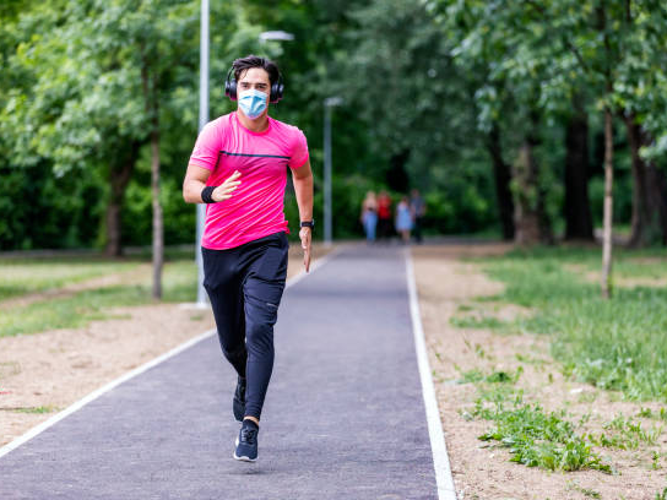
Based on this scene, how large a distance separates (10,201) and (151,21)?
18.4 m

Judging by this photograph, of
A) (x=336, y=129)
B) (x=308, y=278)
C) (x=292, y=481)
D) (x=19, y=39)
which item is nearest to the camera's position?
(x=292, y=481)

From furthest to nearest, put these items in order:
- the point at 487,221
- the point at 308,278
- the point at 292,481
the point at 487,221 → the point at 308,278 → the point at 292,481

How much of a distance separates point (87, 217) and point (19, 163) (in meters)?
18.9

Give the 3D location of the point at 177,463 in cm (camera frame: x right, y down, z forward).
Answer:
(-83, 113, 593)

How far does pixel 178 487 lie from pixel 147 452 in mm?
822

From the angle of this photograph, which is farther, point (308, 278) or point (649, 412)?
point (308, 278)

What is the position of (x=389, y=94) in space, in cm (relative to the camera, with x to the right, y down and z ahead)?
(160, -444, 3204)

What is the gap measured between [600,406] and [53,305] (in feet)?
32.2

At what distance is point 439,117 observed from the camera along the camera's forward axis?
3212cm

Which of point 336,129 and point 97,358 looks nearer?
point 97,358

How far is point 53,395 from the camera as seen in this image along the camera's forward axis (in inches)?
331

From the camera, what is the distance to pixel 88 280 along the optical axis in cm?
2231

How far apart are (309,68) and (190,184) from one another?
106 feet

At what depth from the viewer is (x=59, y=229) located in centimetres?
3535

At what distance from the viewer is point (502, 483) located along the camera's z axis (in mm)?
5582

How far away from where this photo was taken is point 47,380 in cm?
911

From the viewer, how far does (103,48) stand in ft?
51.4

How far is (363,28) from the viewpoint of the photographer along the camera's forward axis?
33.2 m

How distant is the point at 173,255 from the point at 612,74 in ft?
70.9

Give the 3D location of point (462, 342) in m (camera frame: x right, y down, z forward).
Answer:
(1.34, 0.96, 11.57)

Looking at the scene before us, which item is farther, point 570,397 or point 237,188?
point 570,397

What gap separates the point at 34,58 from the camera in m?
16.2
